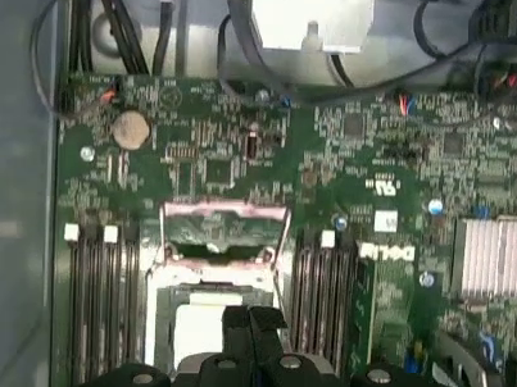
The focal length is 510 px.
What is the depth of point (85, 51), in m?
0.29
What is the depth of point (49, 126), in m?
0.27
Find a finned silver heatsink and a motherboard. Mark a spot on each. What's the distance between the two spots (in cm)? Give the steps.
Finned silver heatsink: pixel (497, 258), depth: about 28.4 cm
Motherboard: pixel (408, 226), depth: about 29.2 cm
Difference across the image: about 5.0 cm
Depth difference = 29.2 - 28.4 = 0.8 cm
Distance = sqrt(difference across the image^2 + depth difference^2) = sqrt(5.0^2 + 0.8^2) = 5.1 cm
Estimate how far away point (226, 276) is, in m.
0.28
